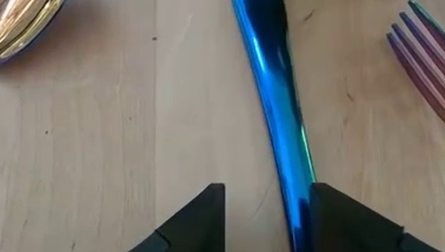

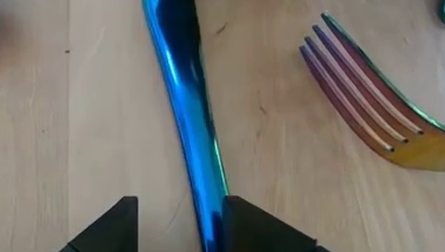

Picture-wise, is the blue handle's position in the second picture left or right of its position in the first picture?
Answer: left
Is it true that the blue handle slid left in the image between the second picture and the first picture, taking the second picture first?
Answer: no
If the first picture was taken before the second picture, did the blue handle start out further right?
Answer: yes
